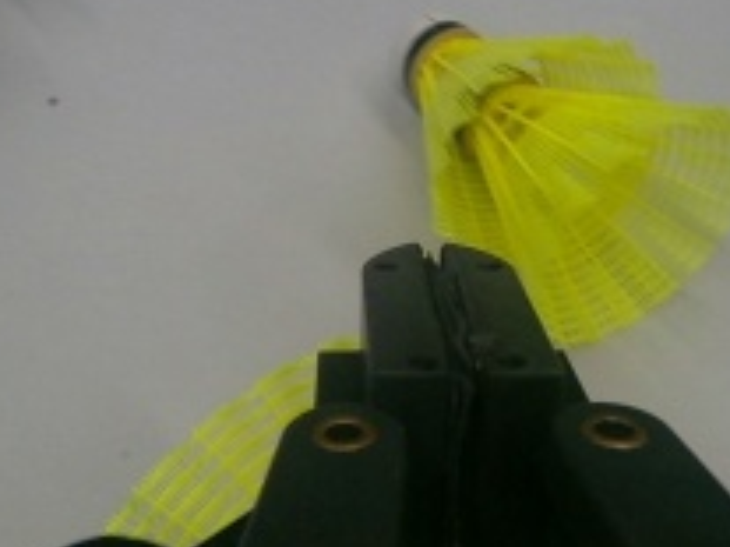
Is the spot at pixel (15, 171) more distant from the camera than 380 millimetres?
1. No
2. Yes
1. No
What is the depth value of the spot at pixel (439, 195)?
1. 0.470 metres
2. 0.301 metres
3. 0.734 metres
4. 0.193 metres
4. 0.193 metres
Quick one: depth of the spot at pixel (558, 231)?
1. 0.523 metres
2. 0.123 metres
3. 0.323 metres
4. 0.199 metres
4. 0.199 metres
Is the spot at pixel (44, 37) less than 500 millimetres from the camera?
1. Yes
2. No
1. Yes
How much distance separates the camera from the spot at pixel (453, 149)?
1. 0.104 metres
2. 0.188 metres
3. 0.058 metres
2. 0.188 metres
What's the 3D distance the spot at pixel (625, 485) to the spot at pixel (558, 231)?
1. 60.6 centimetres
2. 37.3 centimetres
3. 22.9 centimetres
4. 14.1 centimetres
4. 14.1 centimetres
